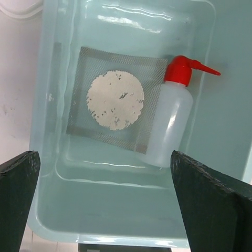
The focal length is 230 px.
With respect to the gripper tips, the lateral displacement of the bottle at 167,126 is 0.08 m right.
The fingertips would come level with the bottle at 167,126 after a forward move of 0.11 m.
